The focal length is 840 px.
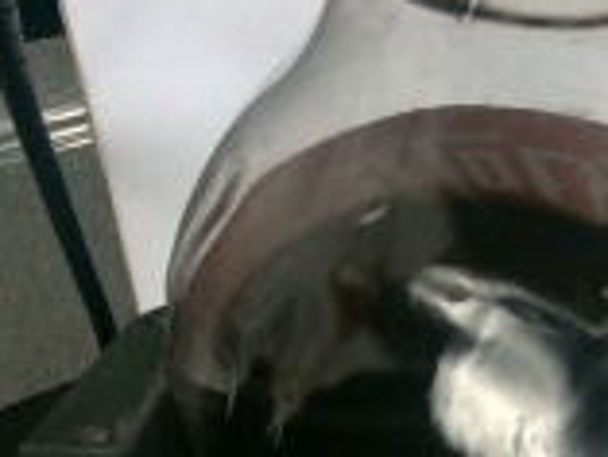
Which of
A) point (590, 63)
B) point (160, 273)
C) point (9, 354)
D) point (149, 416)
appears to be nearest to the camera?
point (590, 63)

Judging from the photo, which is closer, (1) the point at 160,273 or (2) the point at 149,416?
(2) the point at 149,416

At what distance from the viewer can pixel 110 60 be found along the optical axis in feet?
1.159

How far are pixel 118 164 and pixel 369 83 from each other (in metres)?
0.254

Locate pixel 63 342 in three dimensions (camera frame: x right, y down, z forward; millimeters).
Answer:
(-290, 142, 1064)

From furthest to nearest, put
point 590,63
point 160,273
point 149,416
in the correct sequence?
point 160,273 → point 149,416 → point 590,63

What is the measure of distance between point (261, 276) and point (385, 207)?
1.3 centimetres

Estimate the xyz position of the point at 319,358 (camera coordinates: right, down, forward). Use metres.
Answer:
(0.001, 0.010, 0.066)

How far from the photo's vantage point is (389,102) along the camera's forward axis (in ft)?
0.213

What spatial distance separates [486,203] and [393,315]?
0.44 inches

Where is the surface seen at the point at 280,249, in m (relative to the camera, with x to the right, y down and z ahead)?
(-0.002, 0.002, 0.070)

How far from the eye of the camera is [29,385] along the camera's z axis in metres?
1.029

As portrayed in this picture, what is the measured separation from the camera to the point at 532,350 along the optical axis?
61mm

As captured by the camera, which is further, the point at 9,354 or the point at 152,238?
the point at 9,354

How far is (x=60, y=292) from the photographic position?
1.118 m

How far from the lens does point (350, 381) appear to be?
0.213 feet

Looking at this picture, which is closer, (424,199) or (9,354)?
(424,199)

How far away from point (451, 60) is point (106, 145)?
0.885 feet

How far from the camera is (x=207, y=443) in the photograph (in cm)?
7.6

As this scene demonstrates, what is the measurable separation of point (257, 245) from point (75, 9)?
33.4cm

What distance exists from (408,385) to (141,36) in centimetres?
31.9

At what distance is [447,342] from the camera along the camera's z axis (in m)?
0.062

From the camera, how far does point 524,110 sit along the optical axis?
60 millimetres
